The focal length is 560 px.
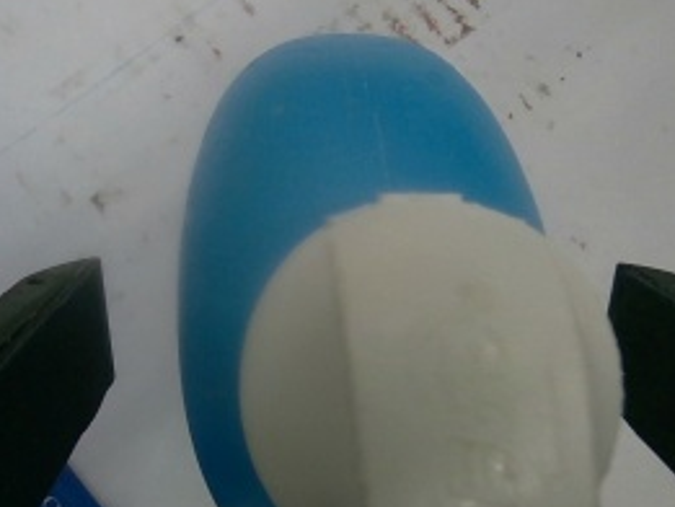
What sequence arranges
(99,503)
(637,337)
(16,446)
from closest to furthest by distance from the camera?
(16,446)
(637,337)
(99,503)

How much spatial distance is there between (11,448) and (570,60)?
0.256 metres

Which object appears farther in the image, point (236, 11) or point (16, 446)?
point (236, 11)

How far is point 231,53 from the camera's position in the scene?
0.764ft

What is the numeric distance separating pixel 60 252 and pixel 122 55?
86 mm

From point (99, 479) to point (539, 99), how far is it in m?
0.243

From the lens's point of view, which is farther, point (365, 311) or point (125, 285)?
point (125, 285)

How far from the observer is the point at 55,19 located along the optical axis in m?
0.225

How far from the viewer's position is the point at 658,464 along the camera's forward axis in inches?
9.82

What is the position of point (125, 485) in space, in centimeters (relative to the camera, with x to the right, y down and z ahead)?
(-8.6, 9.4, 22.2)

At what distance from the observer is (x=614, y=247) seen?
0.821 ft

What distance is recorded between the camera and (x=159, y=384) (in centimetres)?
22.5

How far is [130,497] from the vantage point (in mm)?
222

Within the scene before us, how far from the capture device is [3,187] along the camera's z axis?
220mm

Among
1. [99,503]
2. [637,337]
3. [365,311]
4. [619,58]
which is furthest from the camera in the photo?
[619,58]

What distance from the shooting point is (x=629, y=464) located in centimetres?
24.8

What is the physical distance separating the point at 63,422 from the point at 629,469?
24.3 cm

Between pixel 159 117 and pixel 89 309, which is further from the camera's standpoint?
pixel 159 117

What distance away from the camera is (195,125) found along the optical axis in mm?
230

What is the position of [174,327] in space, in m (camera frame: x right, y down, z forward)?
(-0.067, 0.030, 0.226)

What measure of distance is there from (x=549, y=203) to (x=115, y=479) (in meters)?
0.215

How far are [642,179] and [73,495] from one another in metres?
0.267

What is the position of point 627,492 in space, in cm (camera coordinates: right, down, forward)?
(12.2, 10.1, 24.7)
